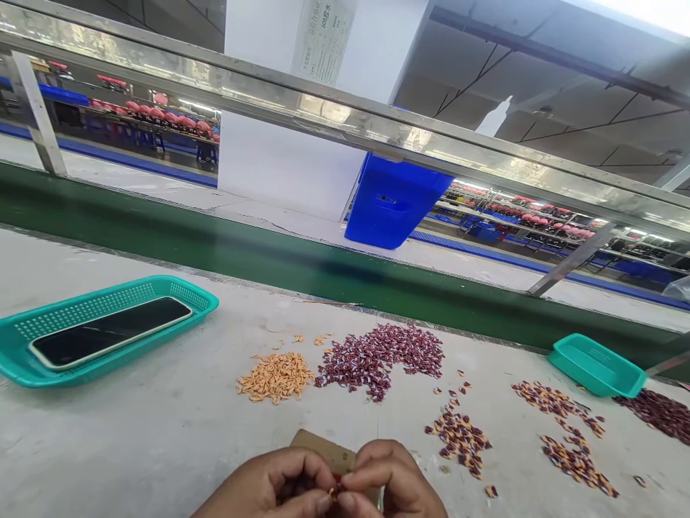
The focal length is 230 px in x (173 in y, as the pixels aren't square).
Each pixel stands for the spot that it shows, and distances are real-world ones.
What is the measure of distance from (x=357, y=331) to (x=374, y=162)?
0.713 metres

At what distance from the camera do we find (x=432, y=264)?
1025 mm

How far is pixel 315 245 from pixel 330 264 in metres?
0.144

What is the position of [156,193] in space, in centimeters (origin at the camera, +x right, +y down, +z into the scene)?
(-75.7, -35.1, 94.1)

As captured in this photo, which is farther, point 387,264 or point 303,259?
point 387,264

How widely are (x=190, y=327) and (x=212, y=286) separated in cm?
13.2

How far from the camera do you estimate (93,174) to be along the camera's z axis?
3.132ft

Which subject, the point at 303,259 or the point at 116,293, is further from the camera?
the point at 303,259

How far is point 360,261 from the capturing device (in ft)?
2.783

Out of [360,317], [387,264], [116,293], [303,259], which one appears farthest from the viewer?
[387,264]

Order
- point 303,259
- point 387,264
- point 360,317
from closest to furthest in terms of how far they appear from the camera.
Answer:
point 360,317, point 303,259, point 387,264

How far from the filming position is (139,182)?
102.5 centimetres

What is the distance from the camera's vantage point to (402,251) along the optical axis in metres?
1.073

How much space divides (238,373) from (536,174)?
0.628m

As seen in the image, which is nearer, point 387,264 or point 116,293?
point 116,293

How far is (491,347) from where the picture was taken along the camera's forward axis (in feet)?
1.835

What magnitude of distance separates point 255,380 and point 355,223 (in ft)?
2.584

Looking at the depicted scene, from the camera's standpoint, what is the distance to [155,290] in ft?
1.417

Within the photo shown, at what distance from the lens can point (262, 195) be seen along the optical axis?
1.252m

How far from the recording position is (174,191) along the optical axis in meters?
1.006

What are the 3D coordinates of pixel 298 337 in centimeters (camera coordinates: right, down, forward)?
(-8.5, 19.3, 43.1)

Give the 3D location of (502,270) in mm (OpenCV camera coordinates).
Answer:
(859, 86, 1218)

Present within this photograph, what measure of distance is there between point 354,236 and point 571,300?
118.3cm
